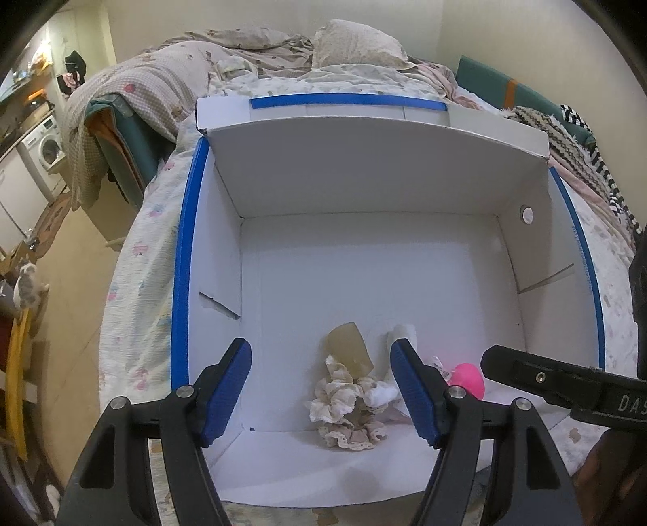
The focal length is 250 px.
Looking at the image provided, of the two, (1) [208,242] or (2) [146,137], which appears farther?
(2) [146,137]

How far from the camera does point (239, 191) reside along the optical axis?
20.8cm

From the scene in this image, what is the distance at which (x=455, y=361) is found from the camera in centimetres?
21.1

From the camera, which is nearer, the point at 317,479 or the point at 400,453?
the point at 317,479

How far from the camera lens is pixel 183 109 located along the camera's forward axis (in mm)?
400

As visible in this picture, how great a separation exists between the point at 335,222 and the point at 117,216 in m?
0.815

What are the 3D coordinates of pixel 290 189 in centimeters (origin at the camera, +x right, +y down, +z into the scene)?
(-2.8, -7.8, 21.6)

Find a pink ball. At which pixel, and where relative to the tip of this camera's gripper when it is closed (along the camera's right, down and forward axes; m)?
(469, 380), offset (0.126, 0.055, 0.040)

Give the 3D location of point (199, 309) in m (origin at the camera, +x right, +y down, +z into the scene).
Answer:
(-0.070, 0.020, 0.131)

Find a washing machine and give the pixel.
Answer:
[45,150]

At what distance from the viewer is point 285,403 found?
0.646 feet

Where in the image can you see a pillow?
[356,43]

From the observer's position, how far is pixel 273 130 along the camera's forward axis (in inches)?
5.93

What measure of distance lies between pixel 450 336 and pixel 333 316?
0.394ft

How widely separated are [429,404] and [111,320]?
33.1 cm

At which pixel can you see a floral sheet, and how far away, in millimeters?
[138, 291], 234 millimeters

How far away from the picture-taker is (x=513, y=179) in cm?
19.5

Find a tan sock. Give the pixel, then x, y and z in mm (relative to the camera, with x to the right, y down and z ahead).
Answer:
(351, 350), at (24, 60, 194)

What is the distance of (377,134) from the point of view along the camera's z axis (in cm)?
15.9

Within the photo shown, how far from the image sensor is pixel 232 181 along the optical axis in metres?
0.194

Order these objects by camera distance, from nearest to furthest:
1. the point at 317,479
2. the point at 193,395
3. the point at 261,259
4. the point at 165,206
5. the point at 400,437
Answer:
the point at 193,395 → the point at 317,479 → the point at 400,437 → the point at 261,259 → the point at 165,206

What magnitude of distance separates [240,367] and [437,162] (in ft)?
0.702
